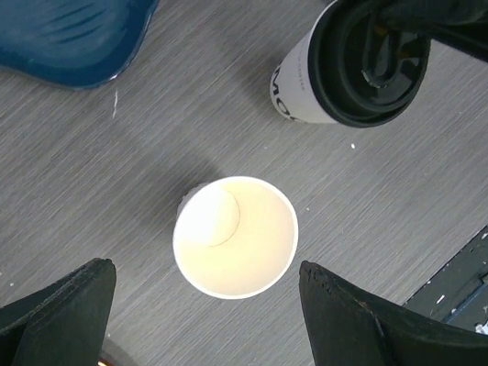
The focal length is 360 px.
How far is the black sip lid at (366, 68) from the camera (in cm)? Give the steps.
Real size ≈ 7.7 cm
Edges: (314, 33), (412, 99)
Size in pixels = √((412 − 314)² + (99 − 33)²) = 118 px
Depth = focal length × real size / size in pixels = 360 × 7.7 / 118 = 23.5 cm
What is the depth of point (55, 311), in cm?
9.2
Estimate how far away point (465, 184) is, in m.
0.411
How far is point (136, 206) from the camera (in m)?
0.340
